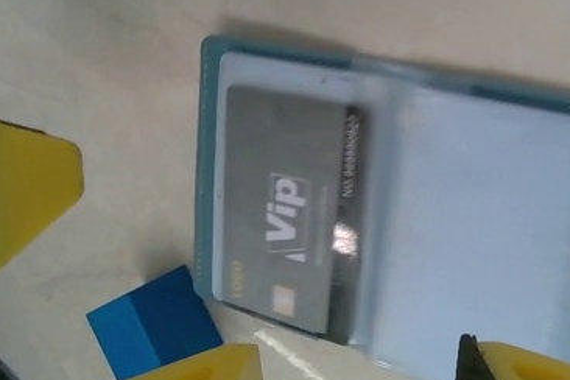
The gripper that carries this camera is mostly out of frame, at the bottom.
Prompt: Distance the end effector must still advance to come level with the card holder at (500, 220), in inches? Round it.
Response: 3 inches

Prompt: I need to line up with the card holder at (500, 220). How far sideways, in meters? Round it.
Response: Right 0.04 meters

